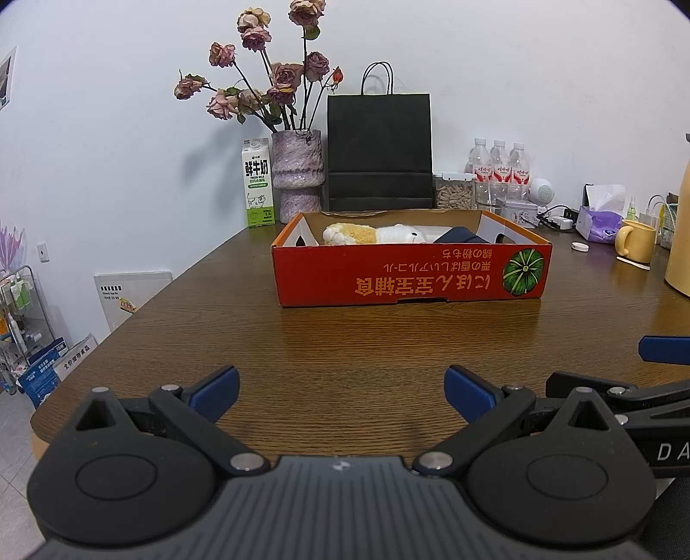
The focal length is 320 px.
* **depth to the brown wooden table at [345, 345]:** 29.4 cm
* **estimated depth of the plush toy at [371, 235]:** 37.7 cm
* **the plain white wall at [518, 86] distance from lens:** 70.4 cm
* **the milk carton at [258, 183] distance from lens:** 78.6 cm
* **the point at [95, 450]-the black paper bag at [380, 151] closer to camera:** The point at [95, 450]
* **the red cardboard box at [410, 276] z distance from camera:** 34.2 cm
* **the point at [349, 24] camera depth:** 67.7 cm
